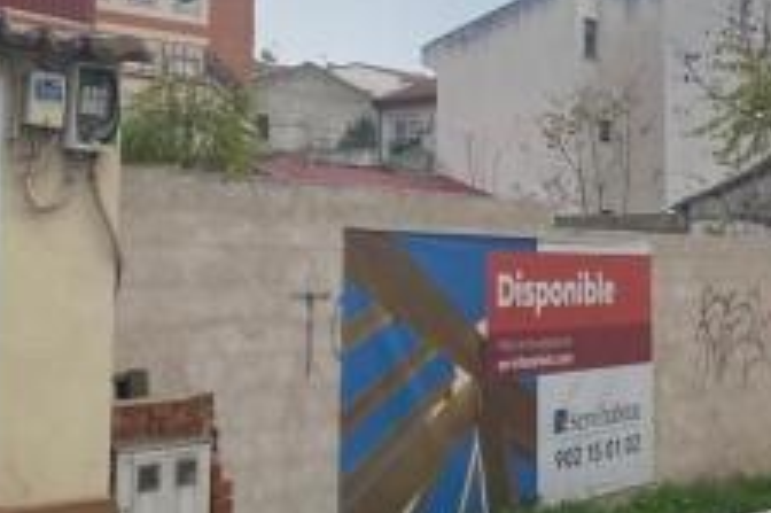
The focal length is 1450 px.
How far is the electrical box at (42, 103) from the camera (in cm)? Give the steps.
Opposite edges: (45, 69), (45, 130)
Actual span: about 30.7 cm
Span in the image = 130 - 69 = 61 px
Distance from the camera = focal length * actual span / span in the image = 1450 * 30.7 / 61 = 729.8 cm
